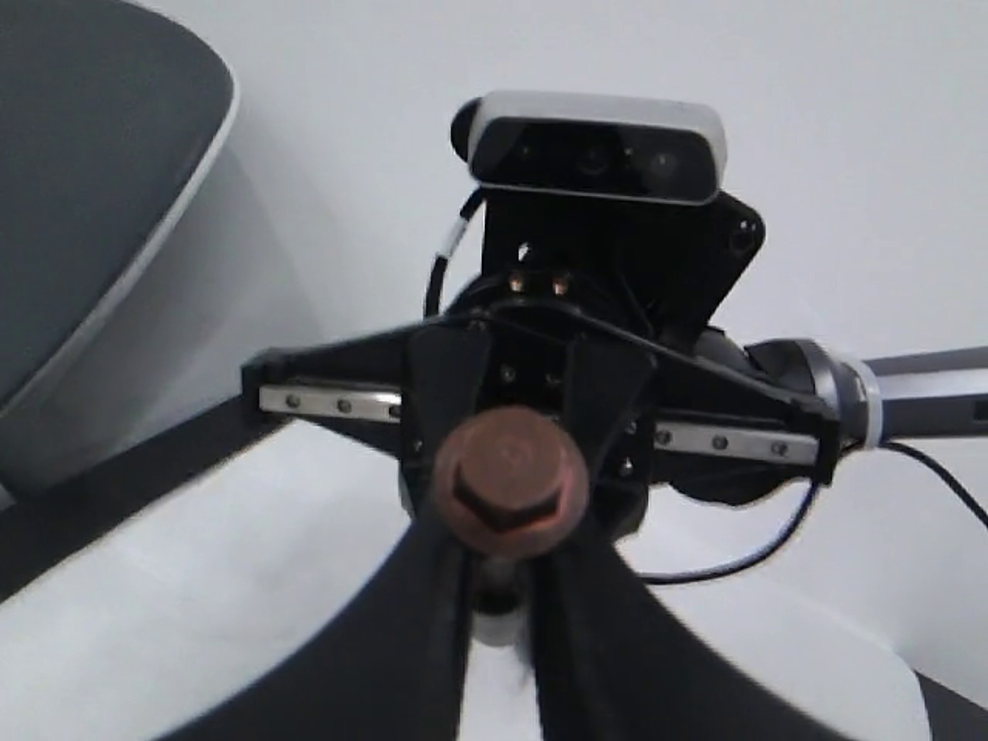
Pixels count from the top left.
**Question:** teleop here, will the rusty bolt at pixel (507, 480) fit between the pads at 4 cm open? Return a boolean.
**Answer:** true

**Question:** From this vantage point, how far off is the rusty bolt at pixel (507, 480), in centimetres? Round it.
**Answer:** about 9 cm

